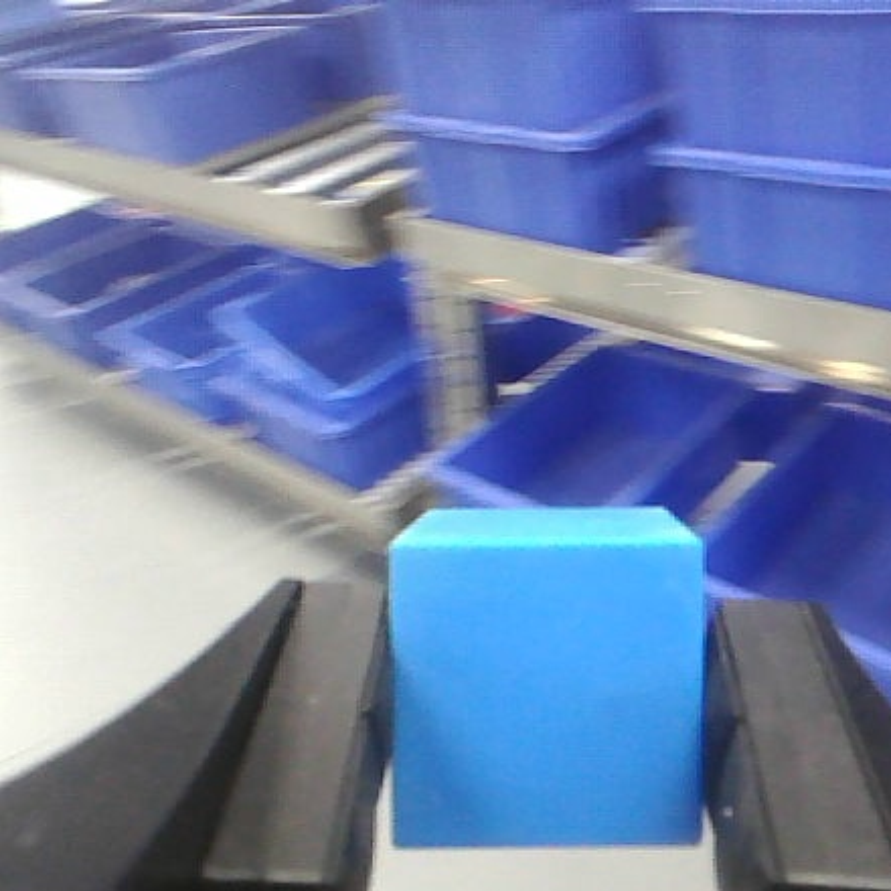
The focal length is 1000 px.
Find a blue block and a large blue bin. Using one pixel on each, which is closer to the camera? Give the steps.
Blue block: at (545, 626), depth ~ 11.2 cm
Large blue bin: at (883, 237), depth ~ 94.0 cm
Comparison: 11.2 < 94.0
Closer: blue block
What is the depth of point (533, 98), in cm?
113.9
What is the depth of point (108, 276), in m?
2.320
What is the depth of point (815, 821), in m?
0.082
